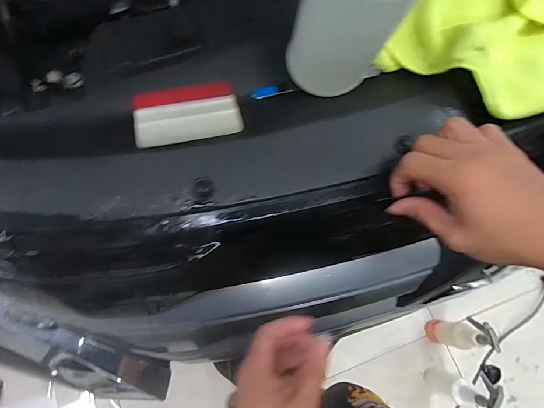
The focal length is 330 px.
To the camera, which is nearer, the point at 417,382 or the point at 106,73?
the point at 106,73

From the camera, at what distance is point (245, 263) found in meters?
0.435

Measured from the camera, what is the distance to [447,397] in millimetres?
1293

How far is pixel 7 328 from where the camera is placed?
35.4 cm

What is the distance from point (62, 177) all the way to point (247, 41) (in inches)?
9.27

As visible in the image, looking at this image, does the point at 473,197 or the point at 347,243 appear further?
the point at 347,243

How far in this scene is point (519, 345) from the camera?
1403 mm

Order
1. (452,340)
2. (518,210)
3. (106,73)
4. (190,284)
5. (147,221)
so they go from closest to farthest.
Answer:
(518,210), (147,221), (106,73), (190,284), (452,340)

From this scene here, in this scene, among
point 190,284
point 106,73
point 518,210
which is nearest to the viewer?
point 518,210

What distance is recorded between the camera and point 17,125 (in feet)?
0.990

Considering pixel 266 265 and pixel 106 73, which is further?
pixel 266 265

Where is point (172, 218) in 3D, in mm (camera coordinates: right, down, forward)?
(-94, 14, 302)

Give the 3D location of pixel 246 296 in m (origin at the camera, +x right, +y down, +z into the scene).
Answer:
(-0.037, 0.130, 0.464)

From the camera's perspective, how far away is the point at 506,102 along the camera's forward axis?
35.4 centimetres

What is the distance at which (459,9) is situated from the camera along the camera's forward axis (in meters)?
0.374

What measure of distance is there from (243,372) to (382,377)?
1183 mm

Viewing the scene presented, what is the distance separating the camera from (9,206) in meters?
0.271

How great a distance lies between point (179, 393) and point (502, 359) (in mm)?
1252

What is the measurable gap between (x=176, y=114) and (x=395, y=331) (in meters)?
1.278

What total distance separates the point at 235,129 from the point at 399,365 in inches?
50.86

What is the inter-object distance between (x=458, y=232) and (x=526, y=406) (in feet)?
5.013

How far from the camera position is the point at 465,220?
0.278 meters

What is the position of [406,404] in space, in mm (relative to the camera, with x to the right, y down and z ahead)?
(485, 736, 1281)
